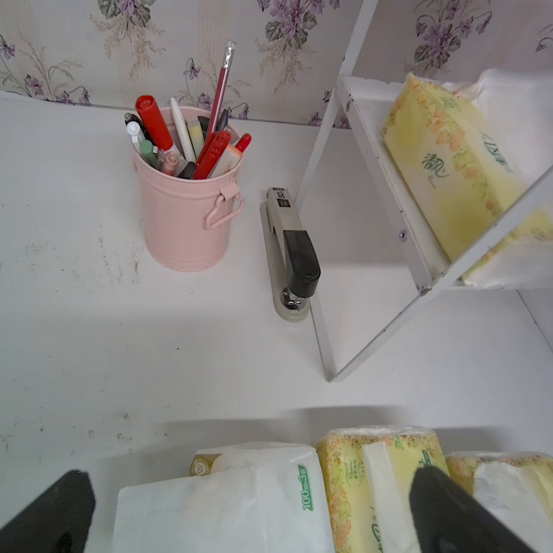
How long is the stapler at x=292, y=264 at its longest point?
Options: 0.147 m | 0.601 m | 1.217 m | 0.297 m
Answer: 0.147 m
Check which of the stapler at x=292, y=264 and the soft yellow plastic tissue pack at x=411, y=444 is farther from the camera.
Options: the soft yellow plastic tissue pack | the stapler
Answer: the stapler
